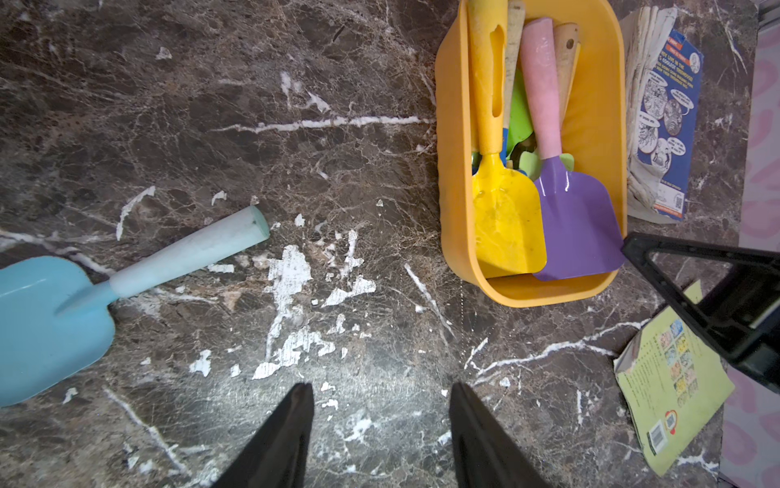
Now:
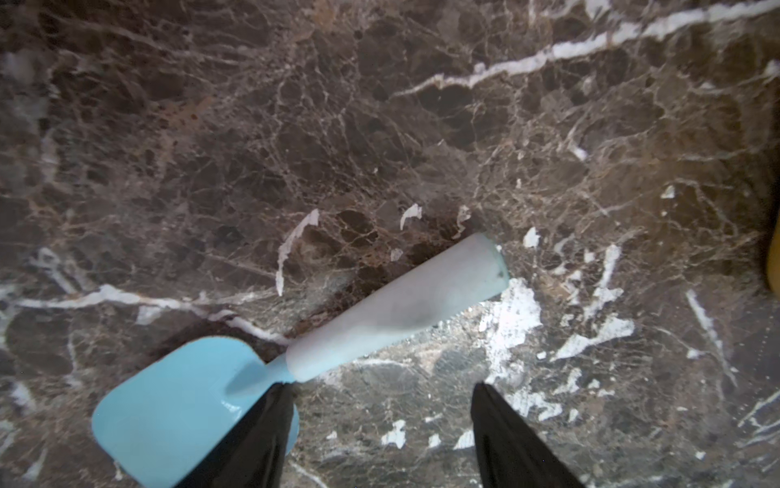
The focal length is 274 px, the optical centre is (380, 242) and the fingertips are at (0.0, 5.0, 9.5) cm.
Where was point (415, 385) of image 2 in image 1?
[220, 319]
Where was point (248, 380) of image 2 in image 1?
[75, 297]
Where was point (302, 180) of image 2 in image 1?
[145, 167]
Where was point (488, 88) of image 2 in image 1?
[266, 135]
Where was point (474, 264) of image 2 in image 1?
[241, 216]
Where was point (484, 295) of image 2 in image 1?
[247, 235]
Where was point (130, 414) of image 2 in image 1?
out of view
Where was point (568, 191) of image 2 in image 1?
[320, 195]
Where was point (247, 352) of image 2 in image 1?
[81, 276]
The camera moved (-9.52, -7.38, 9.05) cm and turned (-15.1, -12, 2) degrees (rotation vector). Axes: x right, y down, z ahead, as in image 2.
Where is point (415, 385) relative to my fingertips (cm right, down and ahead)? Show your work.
Match in image 1: (220, 319)
Lens distortion: small
Corrected for the turn = (220, 319) rotated by (15.1, 12, -2) degrees = (295, 245)
Disparity in y = 245 − 385 = -140 px
Pixels from centre = 245 − 242 = 3 px
Depth = (focal length × move down − pixels from centre × move ahead) / disparity = (274 × (-7.38) − 3 × 9.05) / (-140) = (-2022.12 − 27.15) / (-140) = -2049.27 / (-140) = 14.6 cm
Right of the camera ≈ 1.9 cm
Down from the camera ≈ 7.1 cm
Offset = (right, down, depth) − fingertips = (1.9, 7.1, 14.6) − (0.0, 5.0, 9.5) = (1.9, 2.1, 5.1) cm
Between the fingers? no
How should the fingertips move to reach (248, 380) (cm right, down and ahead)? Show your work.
Match in image 1: (75, 297)
Lens distortion: small
Corrected for the turn = (75, 297) rotated by (15.1, 12, -2) degrees = (185, 228)
Disparity in y = 228 − 380 = -152 px
Pixels from centre = 228 − 242 = -14 px
Depth = (focal length × move down − pixels from centre × move ahead) / disparity = (274 × (-7.38) − (-14) × 9.05) / (-152) = (-2022.12 − (-126.7)) / (-152) = -1895.42 / (-152) = 12.5 cm
Right of the camera ≈ -6.0 cm
Down from the camera ≈ 5.8 cm
Offset = (right, down, depth) − fingertips = (-6.0, 5.8, 12.5) − (0.0, 5.0, 9.5) = (-6.0, 0.8, 3.0) cm
Between the fingers? no
